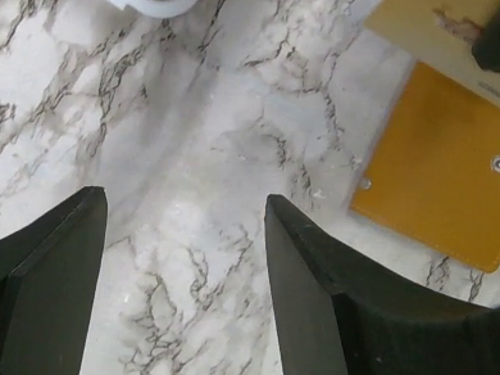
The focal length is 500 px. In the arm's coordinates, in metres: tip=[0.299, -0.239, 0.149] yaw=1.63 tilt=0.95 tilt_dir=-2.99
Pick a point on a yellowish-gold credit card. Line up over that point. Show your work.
Yellowish-gold credit card: pixel (442, 4)
Going straight down, the gripper lands at: (224, 194)
Error right in the image ~ 0.091 m
Error up in the image ~ 0.073 m
Image right, in the arm's axes = (cos(yaw), sin(yaw)) = (cos(1.63), sin(1.63)) = (-0.059, 0.998)
Image up, in the arm's axes = (-sin(yaw), cos(yaw)) = (-0.998, -0.059)
Move = error right * image right + error up * image up = 0.091 * (-0.059, 0.998) + 0.073 * (-0.998, -0.059) = (-0.078, 0.087) m
Goal = tip + move = (0.299, -0.239) + (-0.078, 0.087) = (0.221, -0.152) m
Distance to move = sqrt((-0.078)**2 + 0.087**2) = 0.117 m
Lined up before the move (within 0.02 m)? 0.117 >= 0.02, so no
